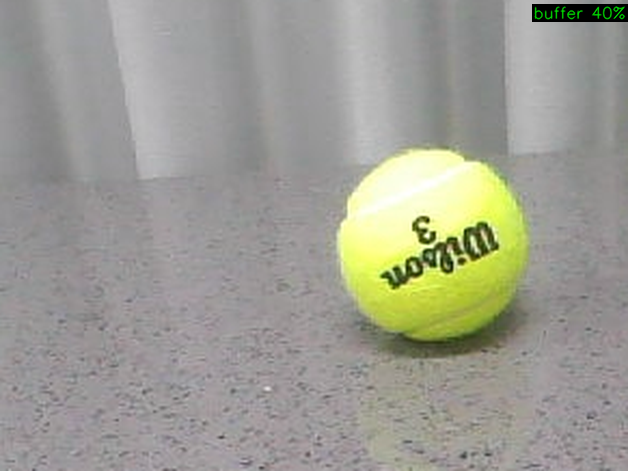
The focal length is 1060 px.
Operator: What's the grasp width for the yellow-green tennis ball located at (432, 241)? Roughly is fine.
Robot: 7 centimetres
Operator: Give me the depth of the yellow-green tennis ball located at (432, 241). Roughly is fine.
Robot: 35 centimetres
